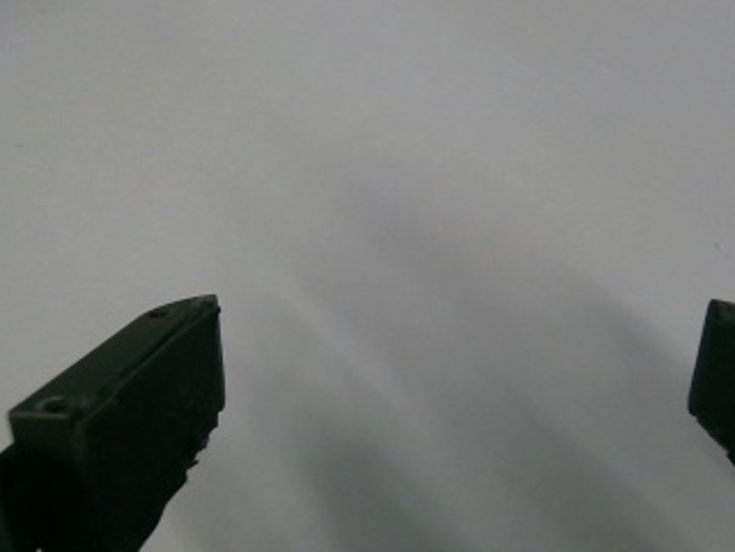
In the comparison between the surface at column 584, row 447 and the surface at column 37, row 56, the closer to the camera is the surface at column 584, row 447.
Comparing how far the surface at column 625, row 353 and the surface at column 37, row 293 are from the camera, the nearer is the surface at column 625, row 353.
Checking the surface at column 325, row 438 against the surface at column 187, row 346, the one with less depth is the surface at column 187, row 346.
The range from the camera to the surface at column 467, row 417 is 12 centimeters.
